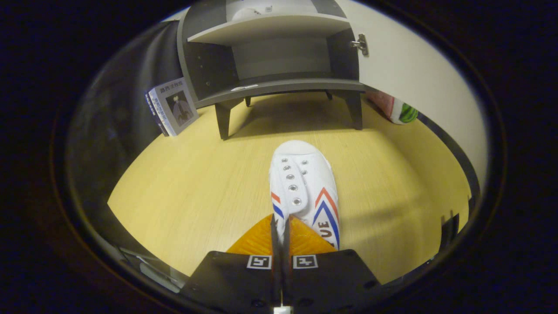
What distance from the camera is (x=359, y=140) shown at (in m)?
0.274

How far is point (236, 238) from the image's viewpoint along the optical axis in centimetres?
16.1

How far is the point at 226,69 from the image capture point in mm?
338

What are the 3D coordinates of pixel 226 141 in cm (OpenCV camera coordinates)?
(-13.9, -5.8, 33.0)

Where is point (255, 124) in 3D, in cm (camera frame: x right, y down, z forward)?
(-7.5, -12.1, 37.7)

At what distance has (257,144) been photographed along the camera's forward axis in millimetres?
307

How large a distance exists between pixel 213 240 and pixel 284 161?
16.7 centimetres

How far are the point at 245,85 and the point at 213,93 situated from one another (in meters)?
0.086

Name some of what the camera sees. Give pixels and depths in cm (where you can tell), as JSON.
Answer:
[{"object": "white shoe", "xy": [305, 187]}, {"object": "grey shoe cabinet", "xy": [279, 85], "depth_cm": 21.6}]

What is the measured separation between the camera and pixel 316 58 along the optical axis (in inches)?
14.56

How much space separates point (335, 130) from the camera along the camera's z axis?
1.013ft

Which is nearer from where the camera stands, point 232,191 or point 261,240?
point 261,240

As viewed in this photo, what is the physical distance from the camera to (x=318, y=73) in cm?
34.3

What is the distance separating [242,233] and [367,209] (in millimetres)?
177

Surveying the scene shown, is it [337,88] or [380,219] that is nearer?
[380,219]

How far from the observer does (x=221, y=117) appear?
306 millimetres

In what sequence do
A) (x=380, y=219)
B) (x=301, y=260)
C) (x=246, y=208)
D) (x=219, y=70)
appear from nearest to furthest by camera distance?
(x=301, y=260) < (x=380, y=219) < (x=246, y=208) < (x=219, y=70)

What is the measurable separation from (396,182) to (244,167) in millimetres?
275
